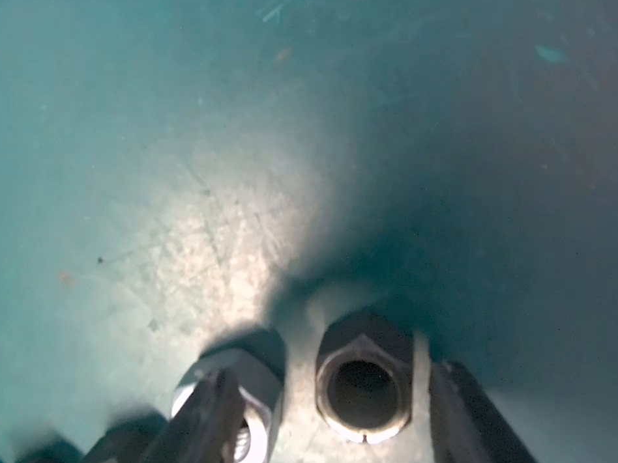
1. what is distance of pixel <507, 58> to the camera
8.4cm.
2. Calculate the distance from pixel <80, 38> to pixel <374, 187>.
7.7cm.
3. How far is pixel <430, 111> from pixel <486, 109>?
1.1cm.
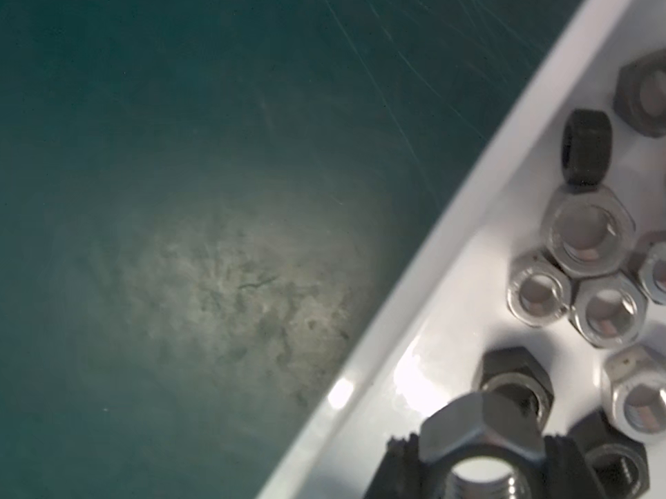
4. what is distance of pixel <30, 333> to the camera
18.9cm.
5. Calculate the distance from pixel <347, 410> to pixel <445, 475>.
2.3cm.
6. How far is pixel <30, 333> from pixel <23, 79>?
7.7cm.
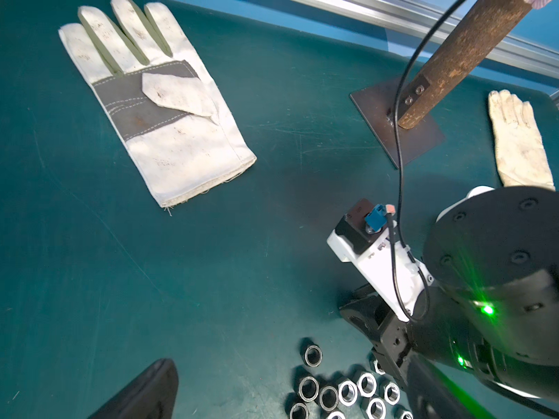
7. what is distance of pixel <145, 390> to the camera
7.0cm.
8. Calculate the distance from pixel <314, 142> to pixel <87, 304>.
30.8cm.
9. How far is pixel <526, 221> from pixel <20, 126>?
41.5cm.
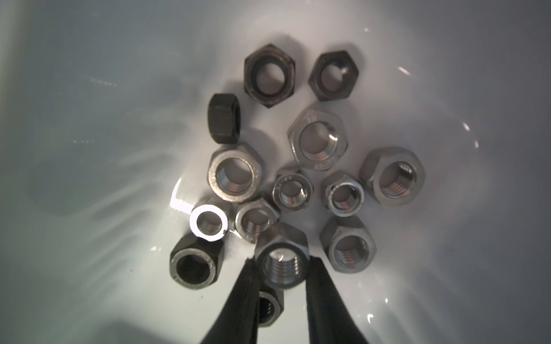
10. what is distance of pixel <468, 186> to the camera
10.0cm.
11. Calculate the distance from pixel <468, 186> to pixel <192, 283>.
15.0cm.
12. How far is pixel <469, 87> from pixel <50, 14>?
18.9cm.
